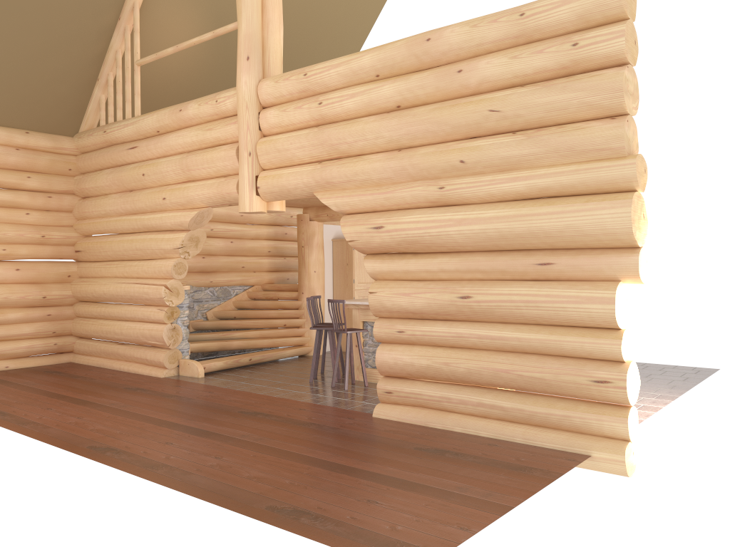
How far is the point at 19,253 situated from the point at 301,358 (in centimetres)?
556

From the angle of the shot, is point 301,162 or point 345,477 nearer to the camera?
point 345,477

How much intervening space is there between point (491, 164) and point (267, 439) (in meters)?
3.71

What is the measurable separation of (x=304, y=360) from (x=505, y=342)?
6.30 metres

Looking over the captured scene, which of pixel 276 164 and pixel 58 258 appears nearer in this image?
pixel 276 164

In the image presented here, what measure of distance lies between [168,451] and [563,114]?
16.7ft

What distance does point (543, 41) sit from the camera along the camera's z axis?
6.39 m

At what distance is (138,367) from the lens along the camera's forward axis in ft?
35.7

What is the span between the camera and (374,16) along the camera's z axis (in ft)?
49.7

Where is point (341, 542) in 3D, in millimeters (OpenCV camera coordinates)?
(-155, 1745, 4098)

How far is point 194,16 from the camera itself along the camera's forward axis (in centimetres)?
1228

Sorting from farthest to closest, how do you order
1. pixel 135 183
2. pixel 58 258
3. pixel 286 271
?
pixel 286 271 → pixel 58 258 → pixel 135 183

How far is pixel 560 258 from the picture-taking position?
6264mm

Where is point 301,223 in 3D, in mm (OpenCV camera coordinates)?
(-1309, -1031, 12971)

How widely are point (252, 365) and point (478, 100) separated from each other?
274 inches

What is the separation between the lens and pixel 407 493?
497 centimetres

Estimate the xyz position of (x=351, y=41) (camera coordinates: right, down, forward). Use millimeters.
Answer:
(-335, -5593, 15237)

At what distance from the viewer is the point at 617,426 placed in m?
5.84

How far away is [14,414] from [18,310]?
4.41m

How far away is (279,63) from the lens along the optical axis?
30.6ft

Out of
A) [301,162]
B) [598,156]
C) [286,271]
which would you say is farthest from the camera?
[286,271]

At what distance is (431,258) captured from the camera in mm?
7251

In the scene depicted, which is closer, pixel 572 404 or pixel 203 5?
pixel 572 404
